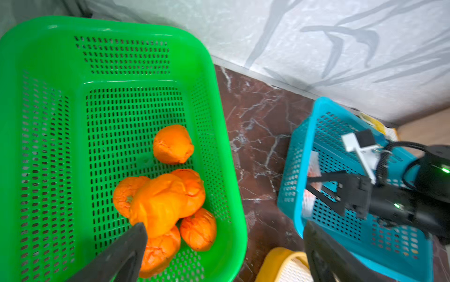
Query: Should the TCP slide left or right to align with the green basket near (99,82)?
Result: left
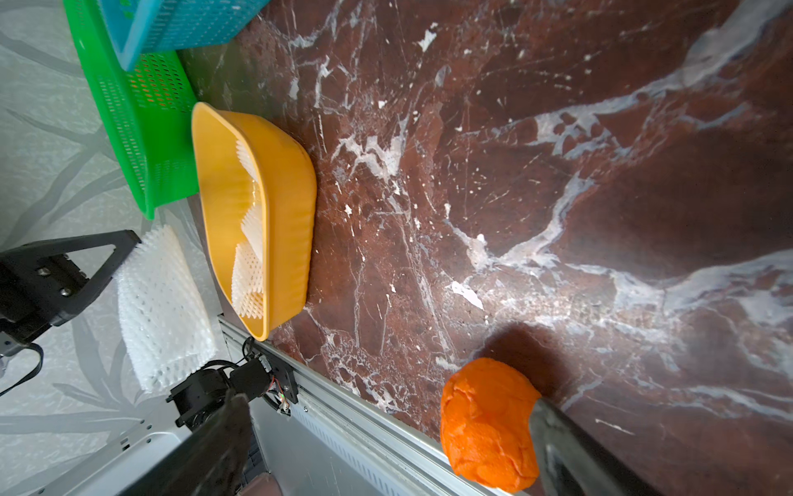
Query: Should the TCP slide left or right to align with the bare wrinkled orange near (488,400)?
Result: right
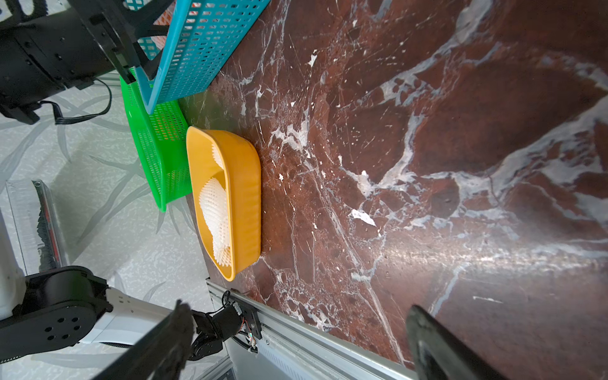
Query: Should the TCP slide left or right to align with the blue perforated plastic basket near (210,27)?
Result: left
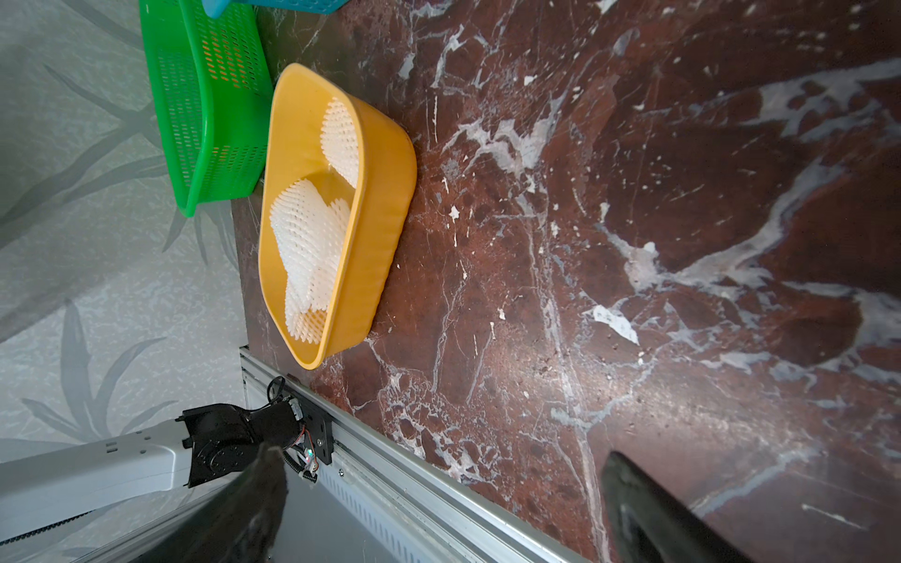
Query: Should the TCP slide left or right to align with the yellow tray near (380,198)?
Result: left
